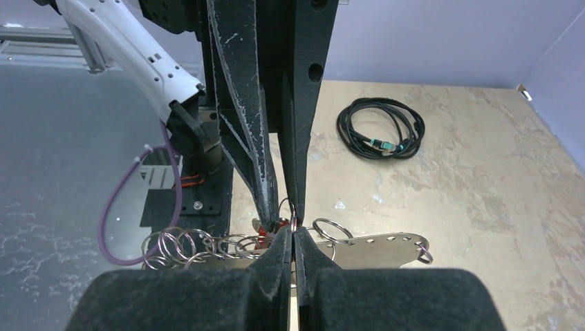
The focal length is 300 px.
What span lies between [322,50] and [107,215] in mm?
437

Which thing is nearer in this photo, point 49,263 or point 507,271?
point 49,263

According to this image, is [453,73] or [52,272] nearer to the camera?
[52,272]

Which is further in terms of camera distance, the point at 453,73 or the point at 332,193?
the point at 453,73

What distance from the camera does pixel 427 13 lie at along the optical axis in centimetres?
62.9

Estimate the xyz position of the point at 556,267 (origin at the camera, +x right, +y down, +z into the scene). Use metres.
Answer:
(0.423, 0.164, 0.466)

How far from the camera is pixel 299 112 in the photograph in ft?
0.506

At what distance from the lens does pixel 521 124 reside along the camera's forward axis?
0.676 m

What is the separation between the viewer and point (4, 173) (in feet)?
1.571

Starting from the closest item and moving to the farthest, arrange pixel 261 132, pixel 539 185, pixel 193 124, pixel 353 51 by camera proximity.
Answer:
1. pixel 261 132
2. pixel 193 124
3. pixel 539 185
4. pixel 353 51

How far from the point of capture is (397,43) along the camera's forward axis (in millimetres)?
679

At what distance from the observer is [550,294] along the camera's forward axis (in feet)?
1.438

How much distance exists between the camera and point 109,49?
39.5cm

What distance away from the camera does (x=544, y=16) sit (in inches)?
25.59

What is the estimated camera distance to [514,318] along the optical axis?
1.354ft

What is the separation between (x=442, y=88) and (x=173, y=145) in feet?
2.092

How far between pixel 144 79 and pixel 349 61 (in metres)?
0.469

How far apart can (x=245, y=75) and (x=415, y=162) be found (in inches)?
19.86

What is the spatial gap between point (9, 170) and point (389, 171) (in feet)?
2.088

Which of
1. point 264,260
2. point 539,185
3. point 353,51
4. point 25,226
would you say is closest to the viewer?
point 264,260

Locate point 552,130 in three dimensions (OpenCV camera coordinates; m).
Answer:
(0.608, -0.081, 0.685)

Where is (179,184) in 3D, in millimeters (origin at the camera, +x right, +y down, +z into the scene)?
(-174, 29, 463)

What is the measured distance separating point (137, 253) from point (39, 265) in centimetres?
12.2
